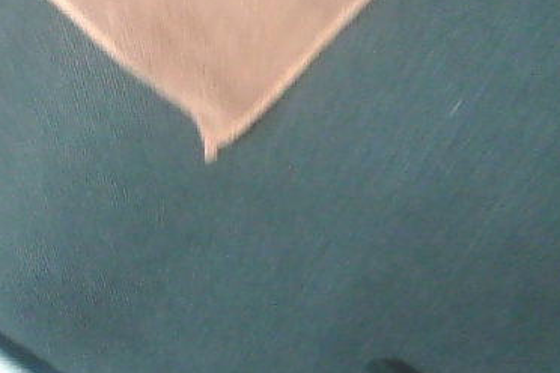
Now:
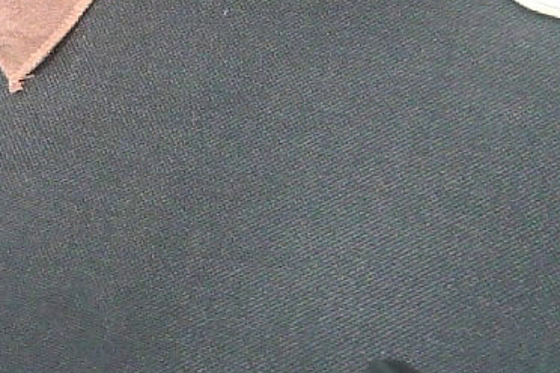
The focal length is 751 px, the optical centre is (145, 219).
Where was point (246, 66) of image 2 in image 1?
[463, 177]
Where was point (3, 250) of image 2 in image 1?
[179, 315]
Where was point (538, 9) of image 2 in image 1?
out of view
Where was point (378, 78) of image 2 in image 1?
out of view
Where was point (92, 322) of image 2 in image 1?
out of view
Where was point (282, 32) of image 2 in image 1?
[516, 144]
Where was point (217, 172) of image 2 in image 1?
[404, 289]
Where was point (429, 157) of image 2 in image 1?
out of view
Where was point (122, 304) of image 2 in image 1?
out of view
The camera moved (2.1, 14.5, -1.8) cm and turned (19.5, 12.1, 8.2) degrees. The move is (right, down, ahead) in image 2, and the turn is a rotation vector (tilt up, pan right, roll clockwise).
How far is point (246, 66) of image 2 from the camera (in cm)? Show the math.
Same point in image 1: (463, 177)
Lens distortion: small
With the camera's turn undone = (463, 177) rotated by (-19.5, -12.1, -8.2) degrees = (304, 400)
Disparity in y = 400 - 66 = 334 px
Pixels from centre = 400 - 219 = 181 px
Depth = (focal length * move down - pixels from centre * move ahead) / disparity = (751 * 14.5 - 181 * (-1.8)) / 334 = (10889.5 - (-325.8)) / 334 = 11215.3 / 334 = 33.6 cm
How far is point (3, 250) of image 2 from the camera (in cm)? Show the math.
Same point in image 1: (179, 315)
Lens distortion: small
With the camera's turn undone = (179, 315) rotated by (-19.5, -12.1, -8.2) degrees = (48, 606)
Disparity in y = 606 - 250 = 356 px
Pixels from centre = 606 - 219 = 387 px
Depth = (focal length * move down - pixels from centre * move ahead) / disparity = (751 * 14.5 - 387 * (-1.8)) / 356 = (10889.5 - (-696.6)) / 356 = 11586.1 / 356 = 32.5 cm
